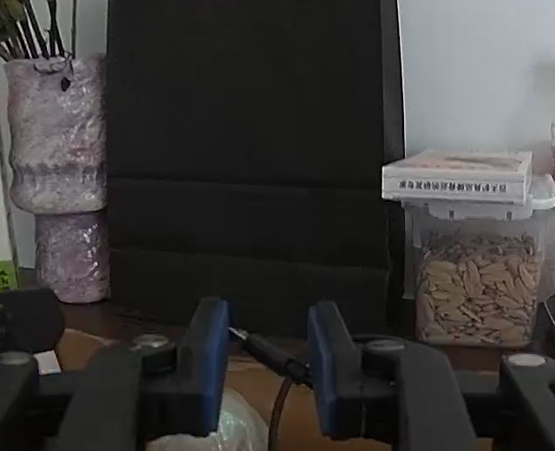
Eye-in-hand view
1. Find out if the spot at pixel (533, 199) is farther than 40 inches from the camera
no
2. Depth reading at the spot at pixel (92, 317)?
23.2 inches
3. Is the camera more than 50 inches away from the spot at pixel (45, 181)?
no
